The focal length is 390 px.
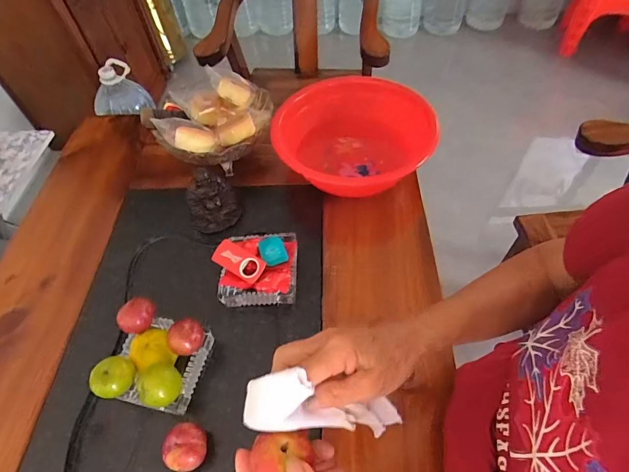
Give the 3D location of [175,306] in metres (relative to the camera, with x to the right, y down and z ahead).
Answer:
(-0.230, 0.117, 0.640)

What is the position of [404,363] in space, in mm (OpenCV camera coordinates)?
(71, 101, 307)

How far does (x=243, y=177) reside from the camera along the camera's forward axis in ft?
2.567

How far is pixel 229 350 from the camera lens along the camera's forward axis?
598mm

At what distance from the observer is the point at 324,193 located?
73.2 centimetres

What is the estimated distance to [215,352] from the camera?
1.952ft

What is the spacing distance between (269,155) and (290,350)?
53.8cm

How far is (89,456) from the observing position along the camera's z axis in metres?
0.515

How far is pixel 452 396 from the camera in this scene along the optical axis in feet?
1.536

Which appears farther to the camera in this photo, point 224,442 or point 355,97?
point 355,97

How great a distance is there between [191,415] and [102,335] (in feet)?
0.687

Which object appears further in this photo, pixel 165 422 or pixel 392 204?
pixel 392 204

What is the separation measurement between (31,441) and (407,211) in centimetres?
67.5

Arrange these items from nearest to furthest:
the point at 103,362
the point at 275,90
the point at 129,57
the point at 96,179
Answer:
1. the point at 103,362
2. the point at 96,179
3. the point at 275,90
4. the point at 129,57

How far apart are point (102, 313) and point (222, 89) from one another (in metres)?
0.449

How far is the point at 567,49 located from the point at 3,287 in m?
2.790

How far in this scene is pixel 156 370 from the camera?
50.8 cm

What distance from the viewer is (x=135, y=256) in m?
0.688

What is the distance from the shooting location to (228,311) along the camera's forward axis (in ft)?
2.049

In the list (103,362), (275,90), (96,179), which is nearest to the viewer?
(103,362)

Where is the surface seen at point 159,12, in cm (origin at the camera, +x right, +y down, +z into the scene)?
(-80.5, -115.9, 200.8)

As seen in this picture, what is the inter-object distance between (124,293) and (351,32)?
2.207 metres

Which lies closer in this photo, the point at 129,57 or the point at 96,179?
the point at 96,179
